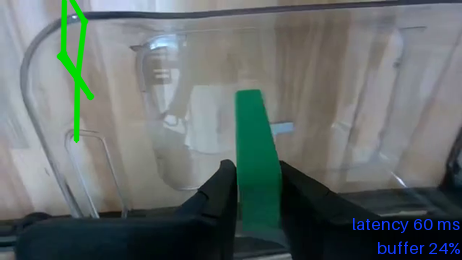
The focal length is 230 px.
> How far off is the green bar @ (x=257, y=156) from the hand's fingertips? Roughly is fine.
~19 mm
